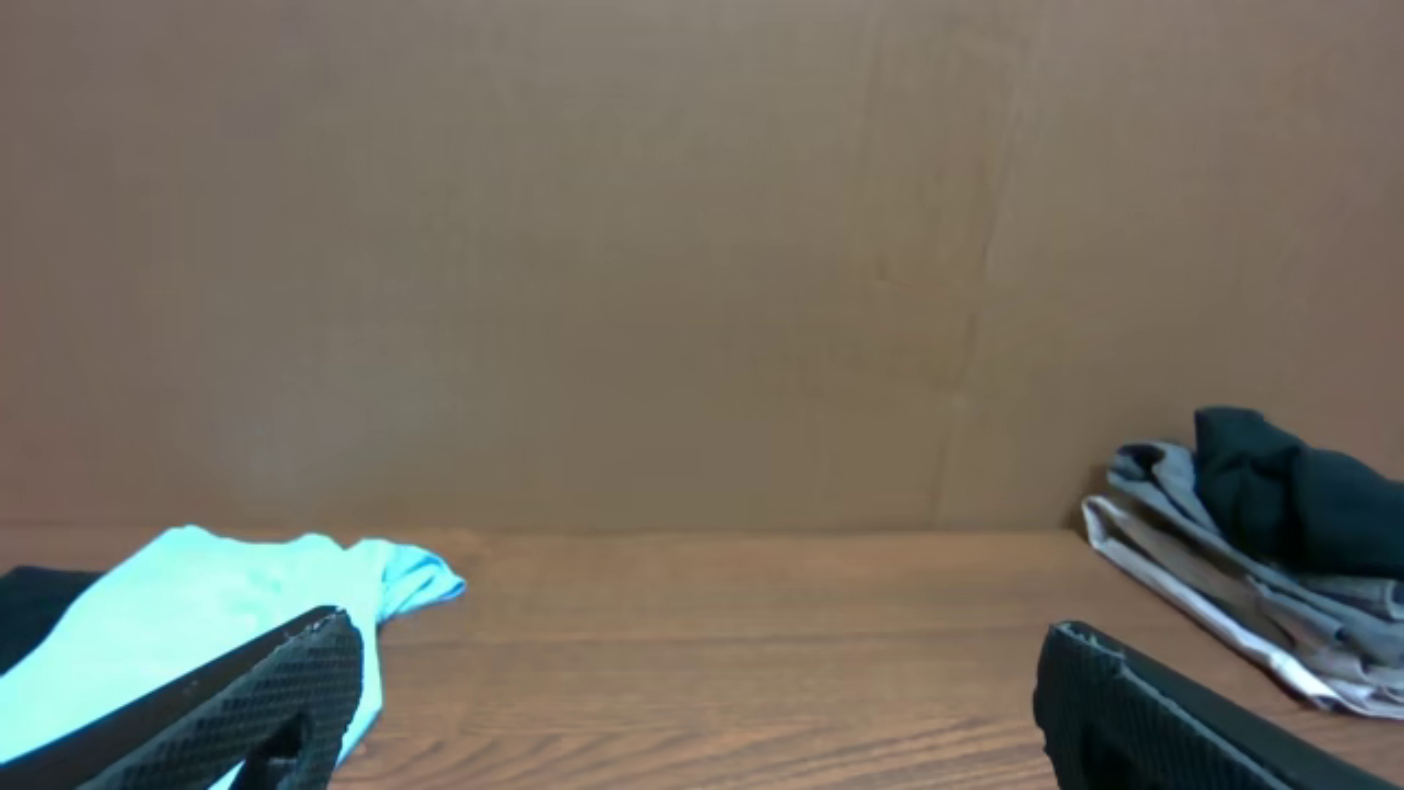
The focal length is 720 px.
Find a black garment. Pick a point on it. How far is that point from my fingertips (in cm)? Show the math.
Where the fingertips would meet: at (697, 649), depth: about 9.5 cm
Black garment: at (1304, 505), depth: about 50.4 cm
Ahead = object depth - fingertip depth = 50.4 - 9.5 = 40.9 cm
Right of the fingertips: about 42.9 cm
Down from the fingertips: about 4.4 cm
Straight-line distance = sqrt(ahead^2 + right^2 + down^2) = sqrt(40.9^2 + 42.9^2 + 4.4^2) = 59.4 cm
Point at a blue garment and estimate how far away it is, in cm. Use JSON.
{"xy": [207, 589], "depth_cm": 47.5}
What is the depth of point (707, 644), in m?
0.502
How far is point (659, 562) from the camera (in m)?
0.604
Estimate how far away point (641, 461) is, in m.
0.635
